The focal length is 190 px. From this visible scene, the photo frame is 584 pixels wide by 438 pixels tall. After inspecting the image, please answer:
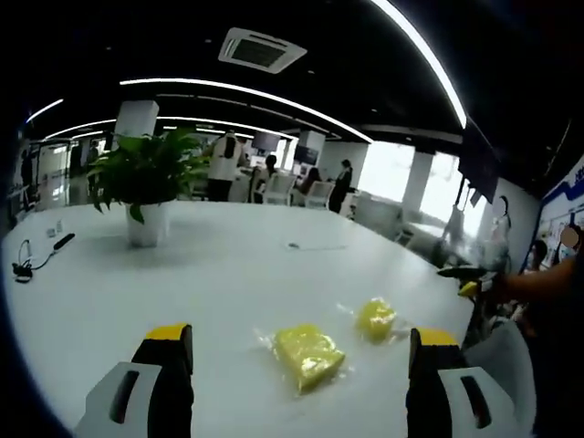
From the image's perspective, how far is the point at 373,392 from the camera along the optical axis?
0.207 m

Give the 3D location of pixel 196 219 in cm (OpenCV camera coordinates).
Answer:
(-40.6, -6.5, 66.9)

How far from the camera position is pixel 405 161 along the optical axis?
4.212 meters

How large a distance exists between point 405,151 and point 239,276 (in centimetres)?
526.7

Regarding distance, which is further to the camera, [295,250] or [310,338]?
[295,250]

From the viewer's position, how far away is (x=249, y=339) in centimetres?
27.0

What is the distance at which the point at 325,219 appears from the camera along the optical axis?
45.14 inches

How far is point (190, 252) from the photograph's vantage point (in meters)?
0.453

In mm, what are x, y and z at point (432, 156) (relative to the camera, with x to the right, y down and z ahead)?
(3181, -1944, 3615)

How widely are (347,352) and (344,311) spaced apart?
0.116 m

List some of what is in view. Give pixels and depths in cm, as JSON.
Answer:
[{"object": "square block", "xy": [308, 354], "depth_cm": 22.9}, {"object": "table", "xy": [182, 274], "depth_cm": 36.4}]

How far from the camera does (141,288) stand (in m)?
0.274

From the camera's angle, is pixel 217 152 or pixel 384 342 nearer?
pixel 384 342

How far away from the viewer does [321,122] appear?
4930 millimetres

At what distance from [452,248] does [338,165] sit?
5565 mm

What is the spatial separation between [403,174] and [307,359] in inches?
201.98

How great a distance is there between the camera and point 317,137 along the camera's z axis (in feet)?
17.888

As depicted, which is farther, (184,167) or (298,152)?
(298,152)
